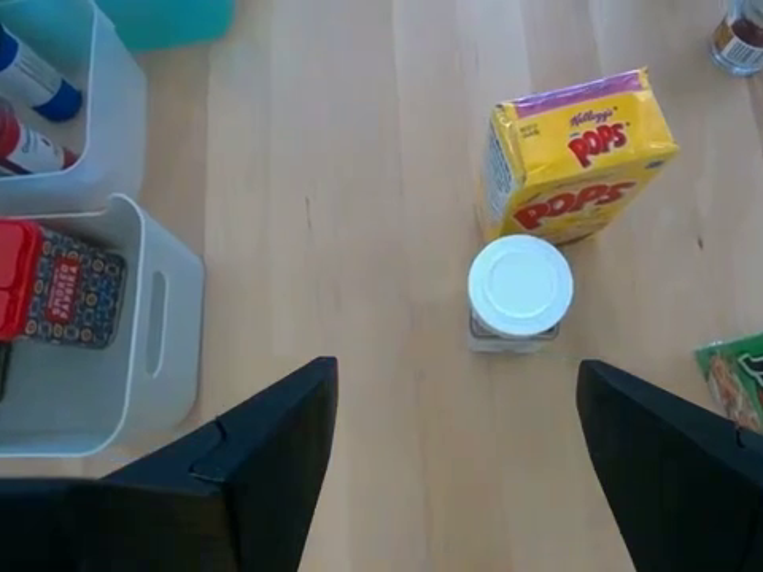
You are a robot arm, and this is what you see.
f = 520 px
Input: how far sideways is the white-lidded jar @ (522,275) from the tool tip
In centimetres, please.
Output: That's 3.8 cm right.
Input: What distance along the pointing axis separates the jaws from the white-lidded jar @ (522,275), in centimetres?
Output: 11.4 cm more.
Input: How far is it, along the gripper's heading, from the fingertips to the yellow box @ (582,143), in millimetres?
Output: About 124 mm.
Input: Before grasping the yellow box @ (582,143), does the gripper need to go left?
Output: No
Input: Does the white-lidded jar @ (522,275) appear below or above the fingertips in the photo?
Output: The white-lidded jar @ (522,275) appears above the fingertips in the photo.
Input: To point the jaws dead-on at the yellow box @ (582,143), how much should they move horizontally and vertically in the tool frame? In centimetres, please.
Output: Go 6.1 cm right and 4.0 cm up.
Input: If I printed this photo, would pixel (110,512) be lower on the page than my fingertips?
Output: Yes.
